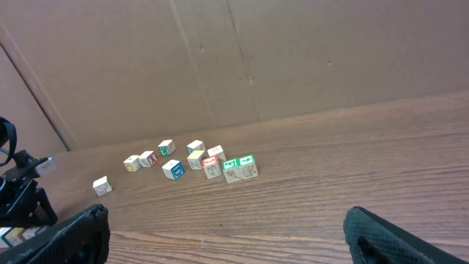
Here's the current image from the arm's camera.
The separation between the fingertips and the whitish cube @ <231, 171> measures 34 cm.
To reach the pale cube @ <173, 169>, the hand has to go left.
The pale cube @ <173, 169> is at a depth of 50 cm.
